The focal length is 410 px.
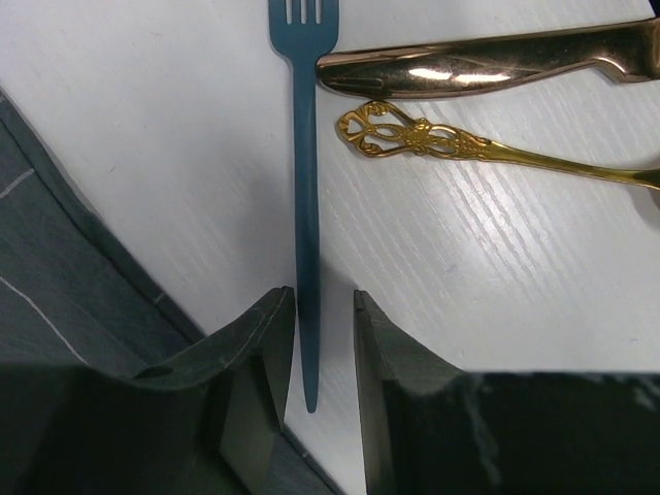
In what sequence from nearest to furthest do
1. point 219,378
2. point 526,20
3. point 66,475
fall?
point 66,475 < point 219,378 < point 526,20

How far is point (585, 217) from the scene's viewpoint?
0.148m

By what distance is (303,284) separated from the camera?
0.492 ft

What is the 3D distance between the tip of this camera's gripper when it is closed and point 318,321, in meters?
0.011

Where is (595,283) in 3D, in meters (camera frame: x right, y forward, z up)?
(0.100, 0.154, -0.012)

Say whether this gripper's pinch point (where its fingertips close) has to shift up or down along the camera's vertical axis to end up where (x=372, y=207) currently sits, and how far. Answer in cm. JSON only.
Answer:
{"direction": "up", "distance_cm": 3.2}

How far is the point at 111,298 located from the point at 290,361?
0.237 ft

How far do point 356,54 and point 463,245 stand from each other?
7.7 cm

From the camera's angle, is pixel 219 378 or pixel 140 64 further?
pixel 140 64

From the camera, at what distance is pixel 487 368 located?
0.528ft

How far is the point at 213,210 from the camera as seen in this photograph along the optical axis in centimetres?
14.5

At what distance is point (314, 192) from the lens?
0.143 metres

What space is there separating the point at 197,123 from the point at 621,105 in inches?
5.80

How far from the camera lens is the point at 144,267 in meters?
0.149

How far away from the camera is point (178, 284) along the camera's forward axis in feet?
0.494

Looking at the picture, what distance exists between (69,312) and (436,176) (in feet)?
0.477

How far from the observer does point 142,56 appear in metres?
0.133

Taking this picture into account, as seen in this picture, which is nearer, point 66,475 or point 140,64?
point 66,475

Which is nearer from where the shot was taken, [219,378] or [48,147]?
[219,378]

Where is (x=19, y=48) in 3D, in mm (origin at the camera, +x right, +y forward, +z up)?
(-104, 132, 67)

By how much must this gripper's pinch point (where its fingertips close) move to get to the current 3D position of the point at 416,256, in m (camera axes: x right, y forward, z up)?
(0.035, 0.000, 0.014)

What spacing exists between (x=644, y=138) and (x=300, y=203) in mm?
124

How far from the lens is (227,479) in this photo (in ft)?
0.237

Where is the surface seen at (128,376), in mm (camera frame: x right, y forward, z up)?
(-81, 157, -49)

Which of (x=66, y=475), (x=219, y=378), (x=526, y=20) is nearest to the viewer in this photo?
(x=66, y=475)

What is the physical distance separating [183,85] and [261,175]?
0.040m

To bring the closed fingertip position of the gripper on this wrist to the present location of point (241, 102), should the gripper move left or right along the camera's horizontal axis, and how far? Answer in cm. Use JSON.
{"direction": "left", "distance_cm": 2.7}
